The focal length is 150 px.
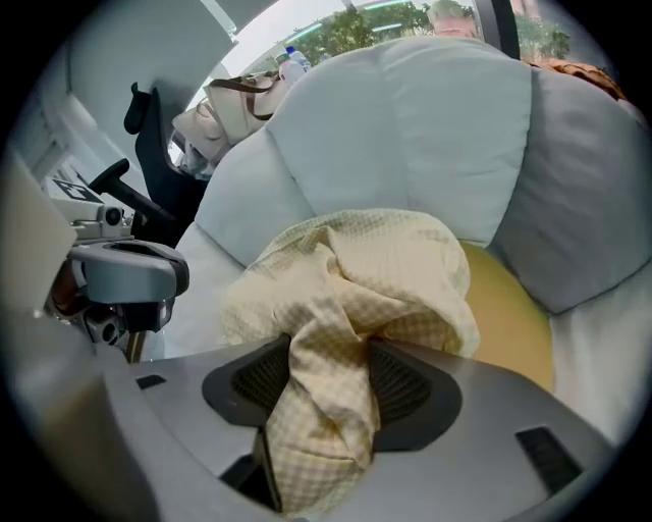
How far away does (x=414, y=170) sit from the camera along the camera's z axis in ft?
0.58

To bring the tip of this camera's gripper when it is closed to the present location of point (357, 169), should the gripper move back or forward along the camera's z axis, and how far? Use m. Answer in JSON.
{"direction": "forward", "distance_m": 0.101}

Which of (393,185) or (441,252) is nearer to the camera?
(441,252)

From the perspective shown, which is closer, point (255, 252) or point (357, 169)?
point (357, 169)

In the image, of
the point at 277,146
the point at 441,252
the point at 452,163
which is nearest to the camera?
the point at 441,252

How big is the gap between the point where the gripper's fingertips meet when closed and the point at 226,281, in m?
0.21

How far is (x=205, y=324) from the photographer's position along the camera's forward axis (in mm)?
188

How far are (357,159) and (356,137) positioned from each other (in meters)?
0.04

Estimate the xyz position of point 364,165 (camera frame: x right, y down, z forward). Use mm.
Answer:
(54, -142, 202)

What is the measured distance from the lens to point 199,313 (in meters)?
0.20

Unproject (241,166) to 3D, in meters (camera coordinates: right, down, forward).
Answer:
(-0.164, -0.182, 0.243)

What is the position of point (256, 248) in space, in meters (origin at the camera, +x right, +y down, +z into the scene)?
(-0.123, -0.023, 0.248)

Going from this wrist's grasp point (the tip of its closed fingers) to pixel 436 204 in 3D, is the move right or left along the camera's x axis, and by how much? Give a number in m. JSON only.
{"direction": "right", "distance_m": 0.159}

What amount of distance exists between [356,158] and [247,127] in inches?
17.86

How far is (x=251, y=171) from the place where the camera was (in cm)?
24.0

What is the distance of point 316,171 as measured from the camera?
23.2cm

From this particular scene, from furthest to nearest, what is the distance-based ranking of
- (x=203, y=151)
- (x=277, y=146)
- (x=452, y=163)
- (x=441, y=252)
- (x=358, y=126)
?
1. (x=203, y=151)
2. (x=277, y=146)
3. (x=358, y=126)
4. (x=452, y=163)
5. (x=441, y=252)

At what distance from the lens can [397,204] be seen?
0.21 meters

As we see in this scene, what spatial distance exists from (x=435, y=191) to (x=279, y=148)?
27.5 cm

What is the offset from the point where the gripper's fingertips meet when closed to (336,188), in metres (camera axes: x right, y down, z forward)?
(0.021, -0.170, 0.123)

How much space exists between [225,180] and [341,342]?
337 millimetres

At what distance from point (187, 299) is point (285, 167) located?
0.29 meters

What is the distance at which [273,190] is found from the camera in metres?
0.24

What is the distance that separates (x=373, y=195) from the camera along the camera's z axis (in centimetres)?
21.6

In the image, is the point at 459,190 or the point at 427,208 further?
the point at 427,208

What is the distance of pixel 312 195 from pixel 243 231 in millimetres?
135

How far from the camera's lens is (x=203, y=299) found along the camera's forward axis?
20.7 centimetres
